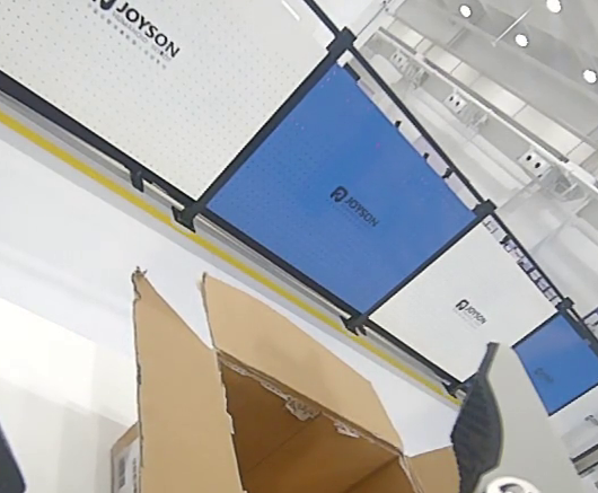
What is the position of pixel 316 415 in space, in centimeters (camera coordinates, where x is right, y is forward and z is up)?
(2.0, 55.5, -17.7)

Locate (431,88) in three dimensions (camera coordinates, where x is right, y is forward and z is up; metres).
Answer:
(1.881, 8.504, 2.254)

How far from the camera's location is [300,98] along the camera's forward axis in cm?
263.7

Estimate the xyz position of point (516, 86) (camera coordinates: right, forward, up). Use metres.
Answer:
(3.015, 8.384, 2.220)

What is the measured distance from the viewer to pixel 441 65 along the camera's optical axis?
336.36 inches

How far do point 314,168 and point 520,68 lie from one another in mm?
6617

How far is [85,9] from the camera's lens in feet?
7.016

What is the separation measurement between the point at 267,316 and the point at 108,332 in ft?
3.958

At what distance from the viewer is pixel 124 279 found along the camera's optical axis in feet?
6.413

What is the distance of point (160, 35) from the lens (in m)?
2.287

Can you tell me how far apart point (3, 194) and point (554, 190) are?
7.638 metres

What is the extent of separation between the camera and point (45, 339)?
1.791 feet

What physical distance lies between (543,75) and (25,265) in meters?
8.315

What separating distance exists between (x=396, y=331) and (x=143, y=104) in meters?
2.216

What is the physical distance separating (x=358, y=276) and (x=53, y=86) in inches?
78.22

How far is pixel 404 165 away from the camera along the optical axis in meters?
2.995

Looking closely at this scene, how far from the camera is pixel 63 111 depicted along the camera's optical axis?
231.0 cm

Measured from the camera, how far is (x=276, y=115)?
264.2 centimetres
